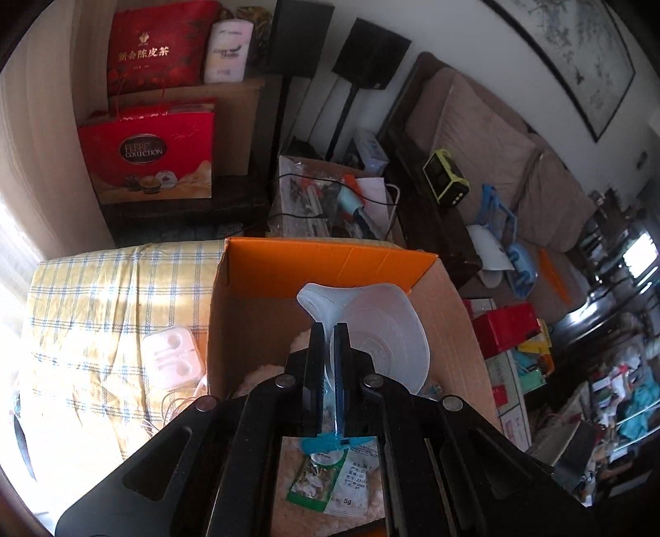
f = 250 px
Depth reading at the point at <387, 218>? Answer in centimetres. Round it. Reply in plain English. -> About 74 centimetres from the camera.
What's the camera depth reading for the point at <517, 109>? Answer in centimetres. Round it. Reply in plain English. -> Approximately 80 centimetres.
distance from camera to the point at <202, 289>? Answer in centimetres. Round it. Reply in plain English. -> It's about 27 centimetres away.
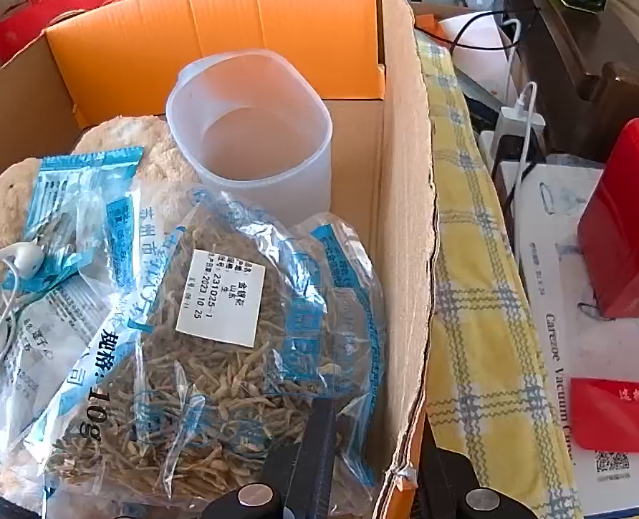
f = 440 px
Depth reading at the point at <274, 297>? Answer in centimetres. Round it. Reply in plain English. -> About 14 centimetres from the camera.
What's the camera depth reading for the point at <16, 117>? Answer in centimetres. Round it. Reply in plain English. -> Approximately 24 centimetres.
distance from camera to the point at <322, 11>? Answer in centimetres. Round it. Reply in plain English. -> It's about 23 centimetres away.
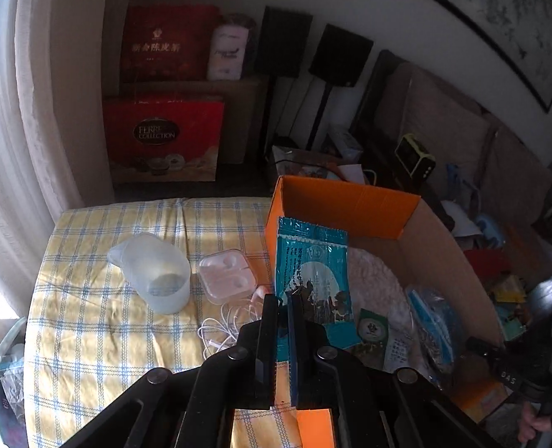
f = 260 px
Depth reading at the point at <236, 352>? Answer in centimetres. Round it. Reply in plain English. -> About 8 centimetres from the camera.
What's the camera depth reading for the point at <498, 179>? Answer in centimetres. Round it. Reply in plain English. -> Approximately 104 centimetres.
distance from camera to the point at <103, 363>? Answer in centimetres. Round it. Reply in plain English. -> It's about 19 centimetres away.
